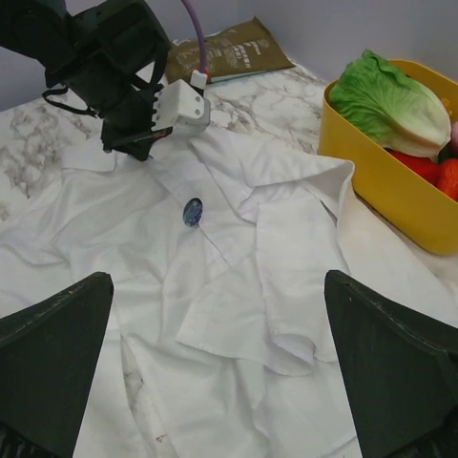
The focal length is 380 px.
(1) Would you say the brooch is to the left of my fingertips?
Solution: Yes
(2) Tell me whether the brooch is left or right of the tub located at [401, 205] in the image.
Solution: Left
